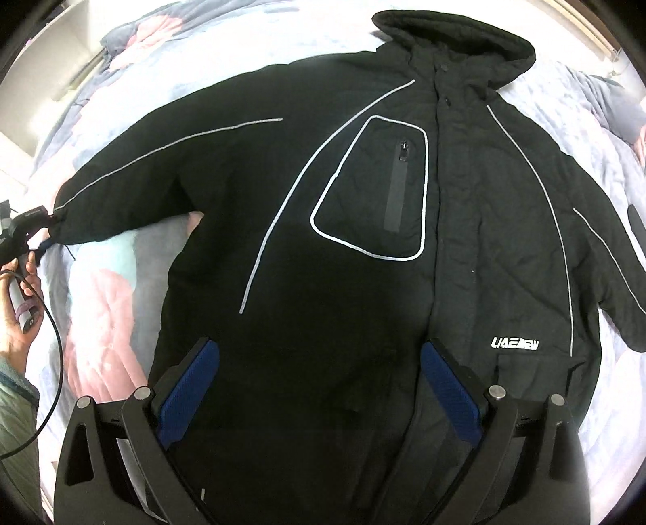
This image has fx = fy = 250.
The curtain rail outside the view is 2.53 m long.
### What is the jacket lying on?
The jacket is lying on pale patterned bedding.

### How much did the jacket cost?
The photo can't show that.

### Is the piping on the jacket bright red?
No, it's white or pale grey.

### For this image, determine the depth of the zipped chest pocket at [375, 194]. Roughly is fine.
9 inches

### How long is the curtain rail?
2.53 m

